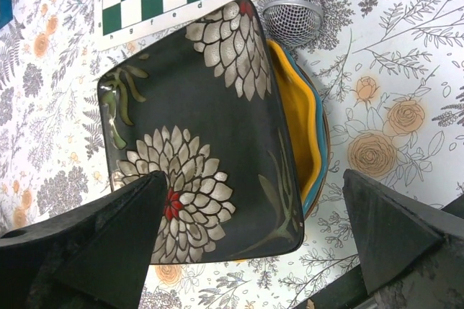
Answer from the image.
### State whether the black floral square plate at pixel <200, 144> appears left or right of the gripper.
left

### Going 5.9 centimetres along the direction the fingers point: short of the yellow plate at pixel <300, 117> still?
yes

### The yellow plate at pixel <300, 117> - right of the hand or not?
yes

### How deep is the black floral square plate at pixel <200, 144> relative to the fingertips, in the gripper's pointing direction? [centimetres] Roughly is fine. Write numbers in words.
nine centimetres

